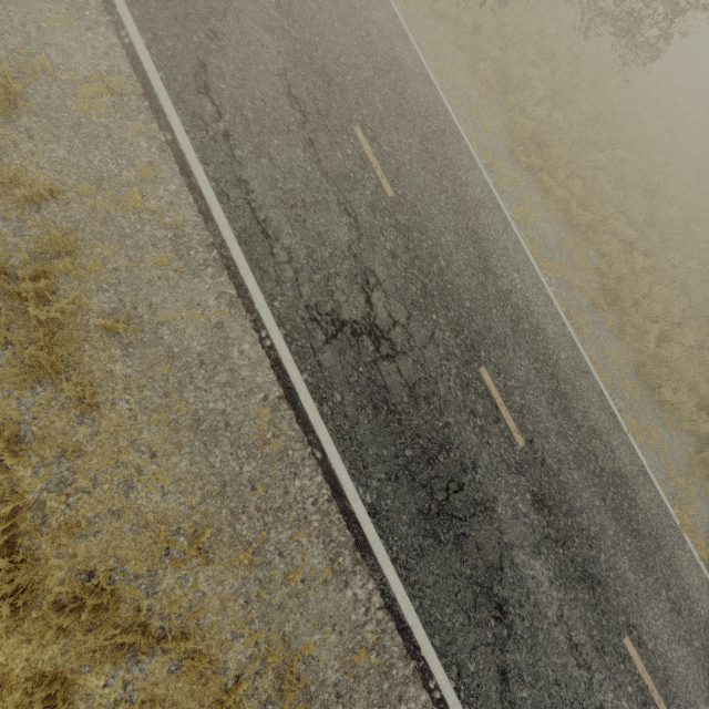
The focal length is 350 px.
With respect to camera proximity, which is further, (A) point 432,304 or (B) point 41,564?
(A) point 432,304

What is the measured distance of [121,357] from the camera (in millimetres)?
4895

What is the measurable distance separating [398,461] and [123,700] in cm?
435

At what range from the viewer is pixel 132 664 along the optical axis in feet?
13.4

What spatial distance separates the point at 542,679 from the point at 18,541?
7.94 metres

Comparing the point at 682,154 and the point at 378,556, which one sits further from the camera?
the point at 682,154

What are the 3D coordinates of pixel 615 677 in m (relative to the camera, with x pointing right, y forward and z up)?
(4.79, 6.51, -5.93)

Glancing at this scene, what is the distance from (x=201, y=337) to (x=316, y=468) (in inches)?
106

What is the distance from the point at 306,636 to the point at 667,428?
1090 cm

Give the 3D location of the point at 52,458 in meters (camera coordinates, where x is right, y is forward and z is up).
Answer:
(-3.66, 4.30, -1.26)

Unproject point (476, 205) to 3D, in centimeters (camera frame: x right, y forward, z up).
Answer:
(306, 888, 373)

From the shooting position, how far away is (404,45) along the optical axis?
9.59 metres

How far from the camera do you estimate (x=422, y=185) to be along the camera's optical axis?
26.7 feet

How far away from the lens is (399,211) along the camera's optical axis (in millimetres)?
7562

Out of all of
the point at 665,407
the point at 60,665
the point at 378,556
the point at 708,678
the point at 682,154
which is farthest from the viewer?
the point at 682,154

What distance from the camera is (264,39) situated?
7344 millimetres

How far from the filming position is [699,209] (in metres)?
15.9

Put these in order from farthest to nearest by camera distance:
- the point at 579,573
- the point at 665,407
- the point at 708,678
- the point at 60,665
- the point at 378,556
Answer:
the point at 665,407 > the point at 708,678 > the point at 579,573 > the point at 378,556 > the point at 60,665

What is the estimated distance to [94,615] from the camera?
3955 millimetres

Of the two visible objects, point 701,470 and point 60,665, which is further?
point 701,470

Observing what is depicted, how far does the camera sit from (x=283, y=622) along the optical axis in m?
4.81

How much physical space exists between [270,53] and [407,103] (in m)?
3.39
